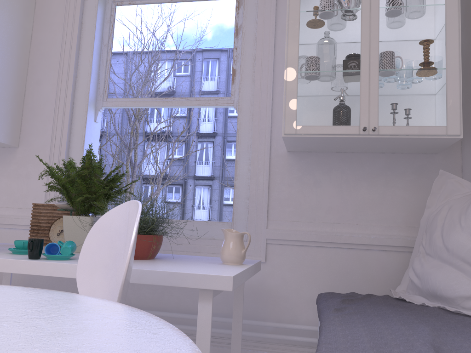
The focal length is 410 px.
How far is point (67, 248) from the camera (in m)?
1.583
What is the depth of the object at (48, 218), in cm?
228.5
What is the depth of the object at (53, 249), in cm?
160.6
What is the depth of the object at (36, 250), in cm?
155.8
